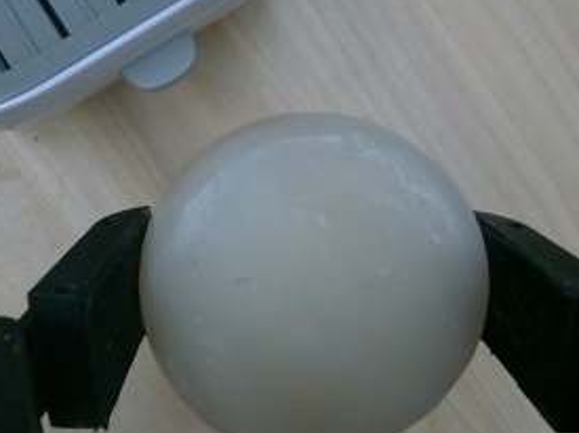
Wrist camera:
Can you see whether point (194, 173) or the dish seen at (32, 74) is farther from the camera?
dish seen at (32, 74)
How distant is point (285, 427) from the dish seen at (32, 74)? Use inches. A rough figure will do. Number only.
4
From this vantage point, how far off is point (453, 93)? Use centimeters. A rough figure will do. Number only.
17
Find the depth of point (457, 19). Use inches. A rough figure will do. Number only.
7
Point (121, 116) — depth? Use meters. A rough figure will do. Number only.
0.15
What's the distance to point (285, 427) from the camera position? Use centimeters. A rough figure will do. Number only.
7
